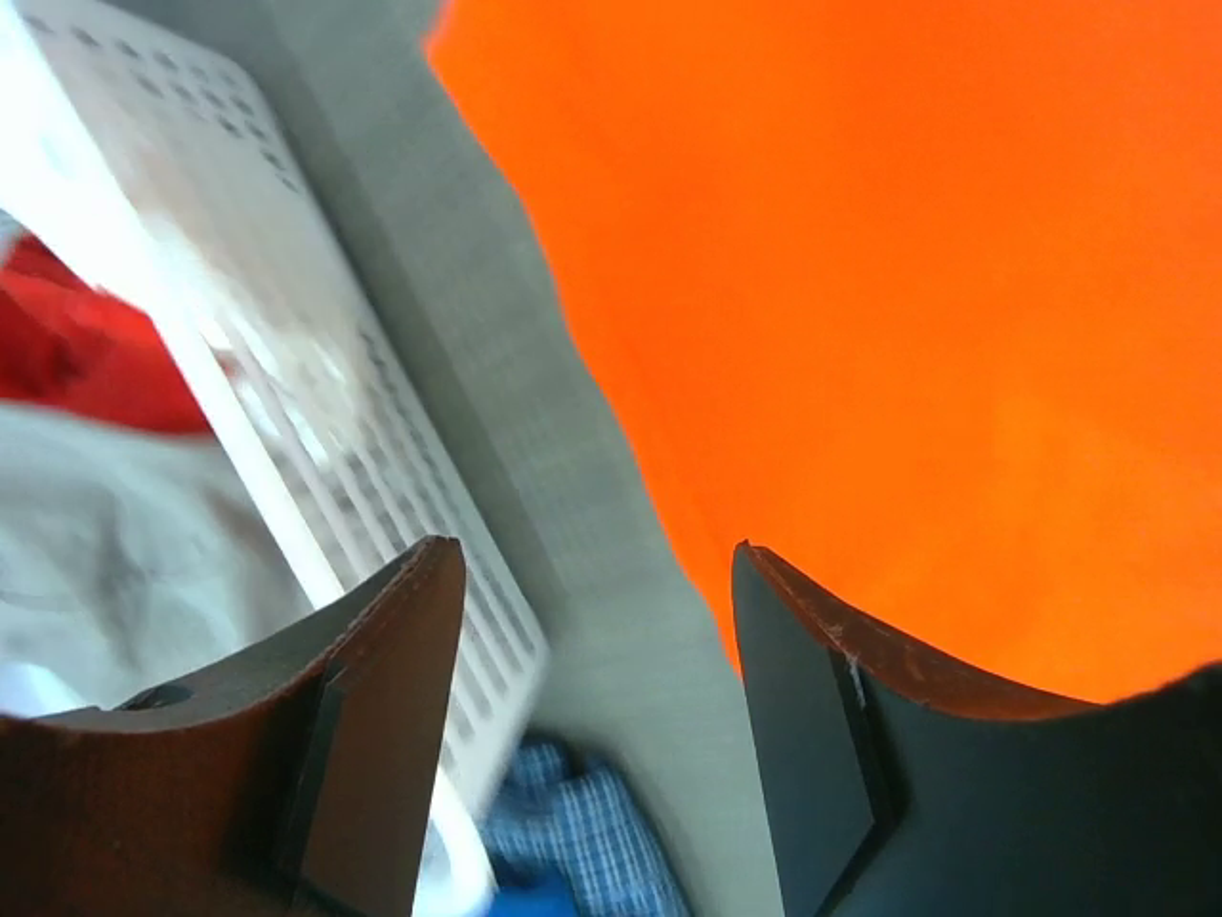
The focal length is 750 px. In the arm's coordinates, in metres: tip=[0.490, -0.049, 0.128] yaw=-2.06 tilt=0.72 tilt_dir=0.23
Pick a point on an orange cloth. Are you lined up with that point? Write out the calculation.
Orange cloth: pixel (884, 256)
Spot straight below the gripper: (771, 414)
Gap right in the picture ≈ 0.030 m
Gap up in the picture ≈ 0.051 m
Picture right, in the arm's axes = (cos(yaw), sin(yaw)) = (cos(-2.06), sin(-2.06)) = (-0.470, -0.883)
Picture up, in the arm's axes = (-sin(yaw), cos(yaw)) = (0.883, -0.470)
Move = gap right × picture right + gap up × picture up = 0.030 × (-0.470, -0.883) + 0.051 × (0.883, -0.470) = (0.031, -0.050) m
Goal = tip + move = (0.490, -0.049) + (0.031, -0.050) = (0.521, -0.099) m
Length of the move = √(0.031² + (-0.050)²) = 0.059 m
Lined up (within 0.02 m)? 0.059 ≥ 0.02, so no
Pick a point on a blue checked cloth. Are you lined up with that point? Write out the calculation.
Blue checked cloth: pixel (562, 816)
Spot straight below the gripper: (771, 414)
Gap right in the picture ≈ -0.066 m
Gap up in the picture ≈ -0.176 m
Picture right, in the arm's axes = (cos(yaw), sin(yaw)) = (cos(-2.06), sin(-2.06)) = (-0.470, -0.883)
Picture up, in the arm's axes = (-sin(yaw), cos(yaw)) = (0.883, -0.470)
Move = gap right × picture right + gap up × picture up = -0.066 × (-0.470, -0.883) + (-0.176) × (0.883, -0.470) = (-0.124, 0.141) m
Goal = tip + move = (0.490, -0.049) + (-0.124, 0.141) = (0.366, 0.092) m
Length of the move = √((-0.124)² + 0.141²) = 0.188 m
Lined up (within 0.02 m)? 0.188 ≥ 0.02, so no
